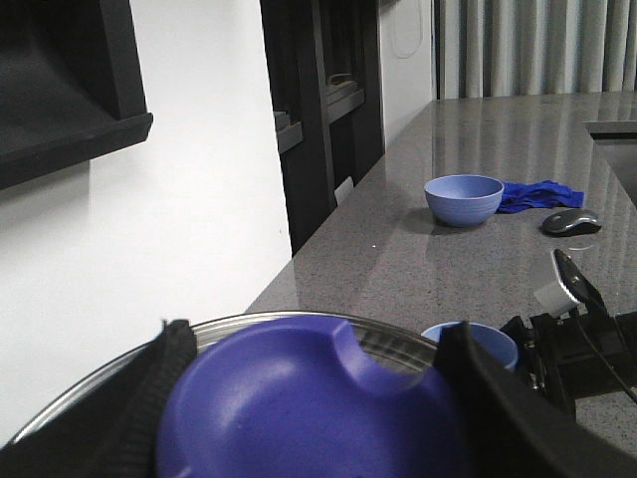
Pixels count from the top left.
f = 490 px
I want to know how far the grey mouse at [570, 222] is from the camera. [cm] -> 84.7
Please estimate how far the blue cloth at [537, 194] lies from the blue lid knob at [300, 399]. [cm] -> 99.2
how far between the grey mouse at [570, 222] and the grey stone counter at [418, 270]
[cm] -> 28.9
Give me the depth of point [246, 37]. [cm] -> 68.2
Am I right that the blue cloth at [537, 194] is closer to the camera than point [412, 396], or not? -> nope
